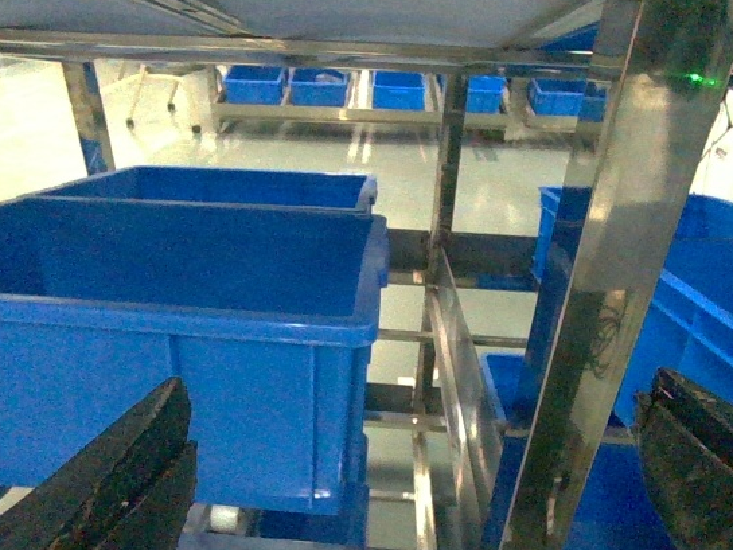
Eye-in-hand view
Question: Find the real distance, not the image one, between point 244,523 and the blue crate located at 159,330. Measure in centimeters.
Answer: I get 17.6 cm.

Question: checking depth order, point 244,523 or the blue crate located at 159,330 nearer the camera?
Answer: The blue crate located at 159,330 is the nearer one.

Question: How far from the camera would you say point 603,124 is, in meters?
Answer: Its depth is about 0.205 m.

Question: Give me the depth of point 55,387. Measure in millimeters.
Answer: Depth: 395 mm.

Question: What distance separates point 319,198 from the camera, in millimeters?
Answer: Around 1013 mm.

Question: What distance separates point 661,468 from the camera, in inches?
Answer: Somewhere near 3.6 in.

